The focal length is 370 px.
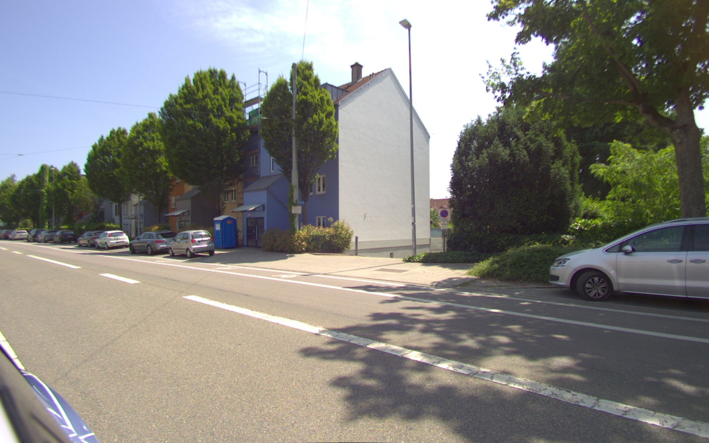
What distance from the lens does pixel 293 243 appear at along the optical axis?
20.6 metres

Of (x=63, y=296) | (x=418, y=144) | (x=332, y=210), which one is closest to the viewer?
(x=63, y=296)

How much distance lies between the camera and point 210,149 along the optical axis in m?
27.2

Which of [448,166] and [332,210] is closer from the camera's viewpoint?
[448,166]

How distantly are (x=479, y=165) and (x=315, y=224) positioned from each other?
42.9 feet

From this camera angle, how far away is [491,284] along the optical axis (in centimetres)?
1005

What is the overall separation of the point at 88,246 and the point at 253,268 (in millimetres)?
27783

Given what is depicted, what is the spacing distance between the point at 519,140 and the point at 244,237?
19013mm

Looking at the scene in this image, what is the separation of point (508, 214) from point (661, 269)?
26.0ft

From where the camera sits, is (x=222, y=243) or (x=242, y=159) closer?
(x=222, y=243)

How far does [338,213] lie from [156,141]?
22.1 meters

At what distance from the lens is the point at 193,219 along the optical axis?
106 feet

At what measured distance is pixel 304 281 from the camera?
10522 millimetres

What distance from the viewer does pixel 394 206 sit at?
28.4 m

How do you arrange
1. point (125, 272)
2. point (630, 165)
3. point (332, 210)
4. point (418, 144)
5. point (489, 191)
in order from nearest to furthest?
point (125, 272) → point (630, 165) → point (489, 191) → point (332, 210) → point (418, 144)

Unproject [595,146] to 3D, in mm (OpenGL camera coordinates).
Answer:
(16960, 4962, -25332)

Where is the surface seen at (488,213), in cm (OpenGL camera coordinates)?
(577, 27, -1525)

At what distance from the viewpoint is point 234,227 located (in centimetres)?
2583

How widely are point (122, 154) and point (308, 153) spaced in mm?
31722

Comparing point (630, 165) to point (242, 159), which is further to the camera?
point (242, 159)

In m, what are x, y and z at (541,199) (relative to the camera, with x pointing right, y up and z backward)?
(7.48, 0.77, -14.28)

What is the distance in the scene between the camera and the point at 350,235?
2368 centimetres

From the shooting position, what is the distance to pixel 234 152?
2704 cm
